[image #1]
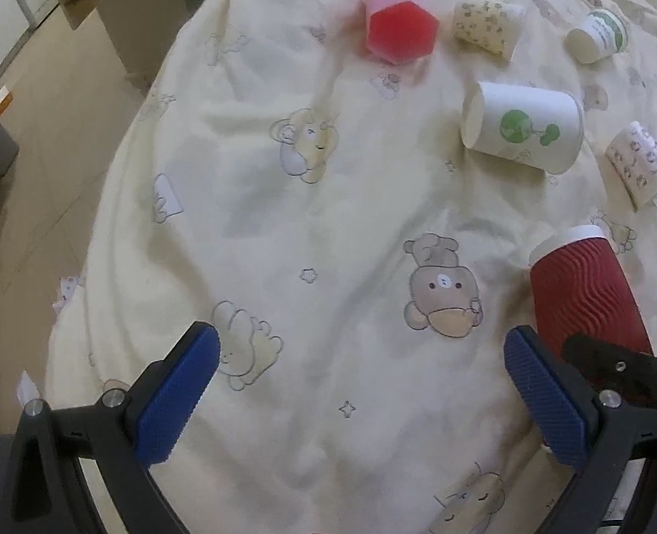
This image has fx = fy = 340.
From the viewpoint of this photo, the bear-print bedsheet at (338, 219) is 210 millimeters away.
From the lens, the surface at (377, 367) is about 180 millimeters away.
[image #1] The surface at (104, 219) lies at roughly 205 millimeters from the camera.
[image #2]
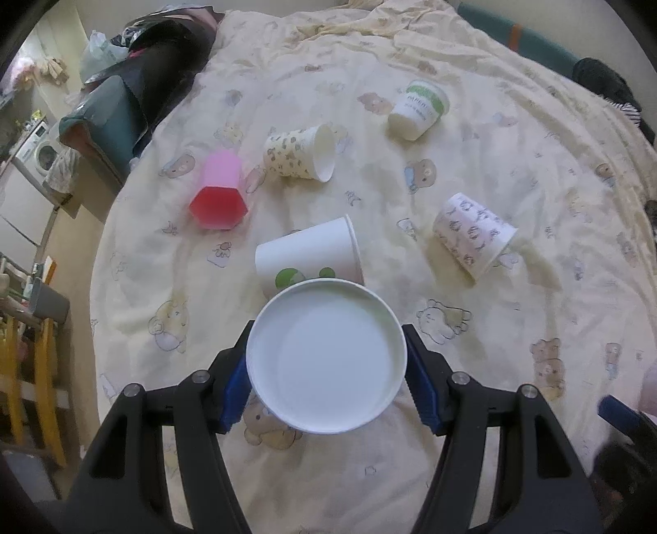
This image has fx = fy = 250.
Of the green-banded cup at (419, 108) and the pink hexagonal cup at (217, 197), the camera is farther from the green-banded cup.
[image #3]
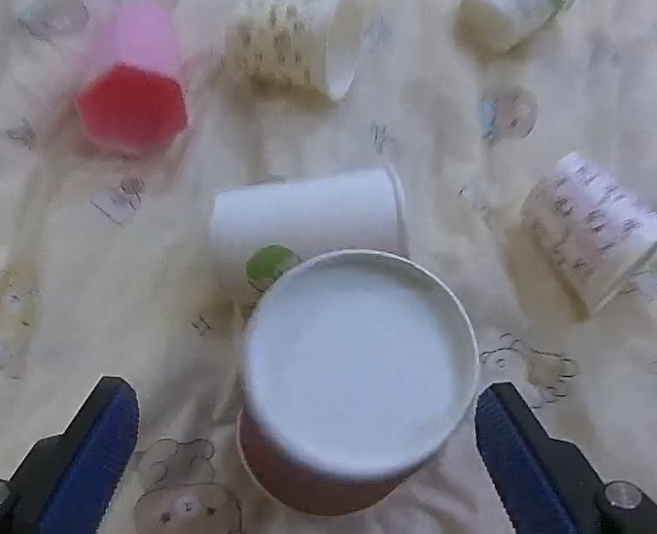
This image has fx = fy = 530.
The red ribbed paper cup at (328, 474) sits 114 millimeters from the camera.
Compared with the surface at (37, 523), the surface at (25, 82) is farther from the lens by 209 millimeters.
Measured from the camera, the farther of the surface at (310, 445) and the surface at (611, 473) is the surface at (611, 473).
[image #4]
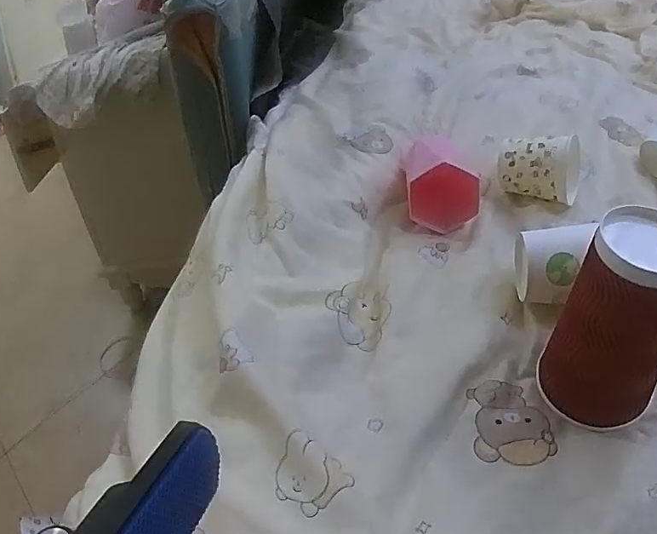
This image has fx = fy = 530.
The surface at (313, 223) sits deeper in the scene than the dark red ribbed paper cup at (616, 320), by 183 millimeters.
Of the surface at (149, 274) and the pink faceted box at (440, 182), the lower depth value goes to the pink faceted box at (440, 182).
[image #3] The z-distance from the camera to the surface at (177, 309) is 251 millimeters.
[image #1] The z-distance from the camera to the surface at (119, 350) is 161 millimeters.
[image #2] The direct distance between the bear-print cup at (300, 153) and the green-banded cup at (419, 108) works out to 175 millimeters.
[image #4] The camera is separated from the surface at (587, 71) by 734 millimeters.
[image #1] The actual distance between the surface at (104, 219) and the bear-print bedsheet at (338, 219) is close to 172 millimeters.
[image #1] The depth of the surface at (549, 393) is 73 millimeters.
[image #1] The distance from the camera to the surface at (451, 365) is 182 millimeters.
